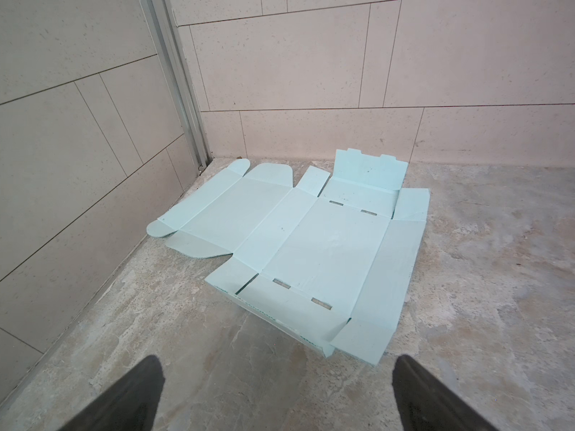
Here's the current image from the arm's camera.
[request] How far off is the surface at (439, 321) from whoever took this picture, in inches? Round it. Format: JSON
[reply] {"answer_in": 8}
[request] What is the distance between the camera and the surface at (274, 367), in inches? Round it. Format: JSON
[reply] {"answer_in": 8}
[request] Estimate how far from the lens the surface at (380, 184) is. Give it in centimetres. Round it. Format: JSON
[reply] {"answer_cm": 34}
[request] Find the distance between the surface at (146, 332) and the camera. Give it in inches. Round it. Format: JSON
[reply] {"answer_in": 9}
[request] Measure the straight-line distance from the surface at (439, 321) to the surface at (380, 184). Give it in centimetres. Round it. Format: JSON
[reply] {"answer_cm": 18}
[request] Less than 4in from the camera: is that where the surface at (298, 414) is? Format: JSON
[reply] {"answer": false}
